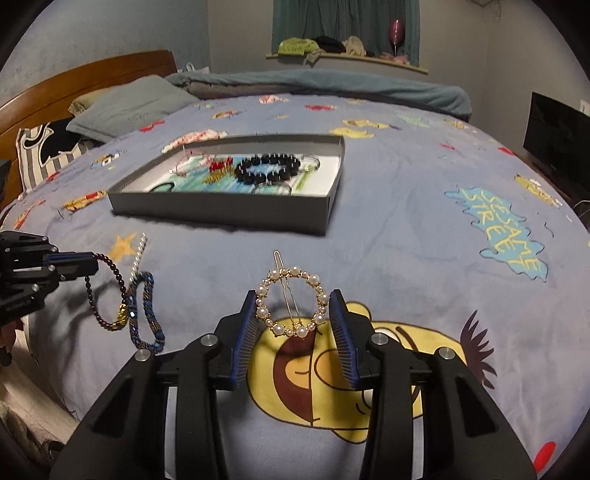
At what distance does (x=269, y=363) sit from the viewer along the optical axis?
0.118 m

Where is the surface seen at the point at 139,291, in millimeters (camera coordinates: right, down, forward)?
(-129, 42, 159)

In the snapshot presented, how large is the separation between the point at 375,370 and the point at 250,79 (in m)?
1.377

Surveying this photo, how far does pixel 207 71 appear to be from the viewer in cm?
157.9

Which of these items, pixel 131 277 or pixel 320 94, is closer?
pixel 131 277

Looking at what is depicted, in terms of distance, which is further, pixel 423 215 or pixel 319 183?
pixel 319 183

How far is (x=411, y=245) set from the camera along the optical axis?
0.169 meters

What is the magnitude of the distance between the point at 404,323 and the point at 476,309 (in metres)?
0.063

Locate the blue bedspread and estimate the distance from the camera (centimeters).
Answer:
[406,229], 18.5 centimeters

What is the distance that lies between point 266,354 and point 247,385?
0.022 meters

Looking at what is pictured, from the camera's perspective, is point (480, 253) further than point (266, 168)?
No

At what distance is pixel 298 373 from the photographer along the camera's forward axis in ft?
0.373

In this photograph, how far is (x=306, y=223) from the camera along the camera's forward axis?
0.179 metres

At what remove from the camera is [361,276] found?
0.151m

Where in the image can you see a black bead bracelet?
[268, 169]

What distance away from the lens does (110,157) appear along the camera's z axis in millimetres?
475

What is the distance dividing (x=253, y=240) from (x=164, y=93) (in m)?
1.292

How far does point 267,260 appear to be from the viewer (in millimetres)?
167

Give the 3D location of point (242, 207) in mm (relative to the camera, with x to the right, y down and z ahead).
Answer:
(-41, -29, 184)
